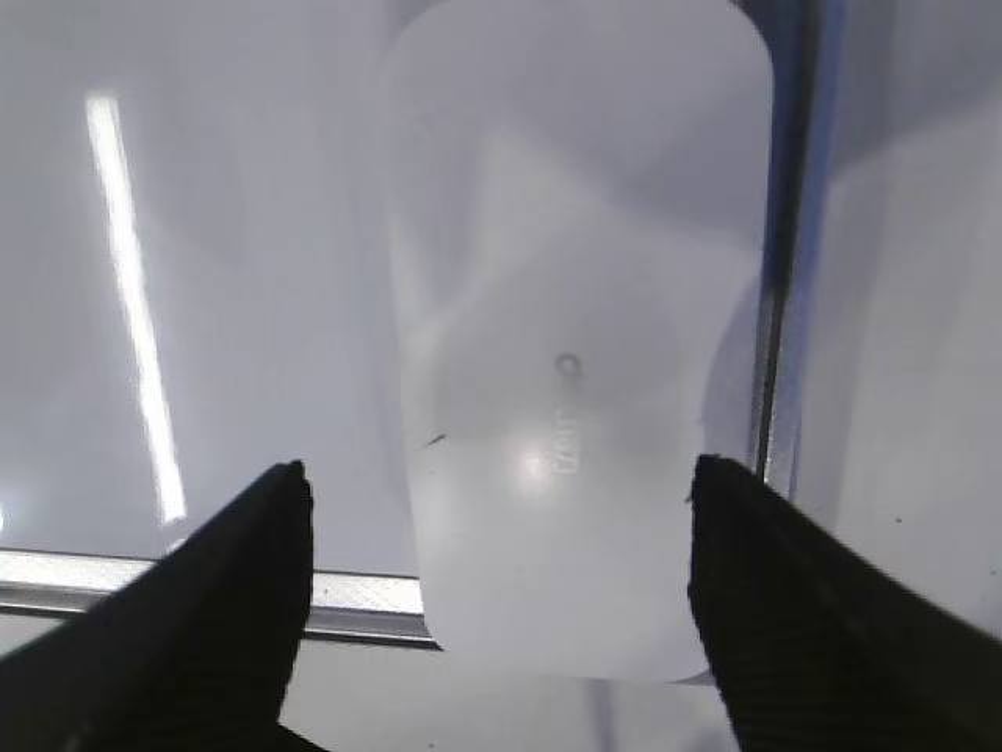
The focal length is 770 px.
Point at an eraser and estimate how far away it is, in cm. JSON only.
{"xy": [572, 347], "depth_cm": 13.6}
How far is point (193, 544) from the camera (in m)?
0.092
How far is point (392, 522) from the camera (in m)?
0.192
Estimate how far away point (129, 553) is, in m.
0.204
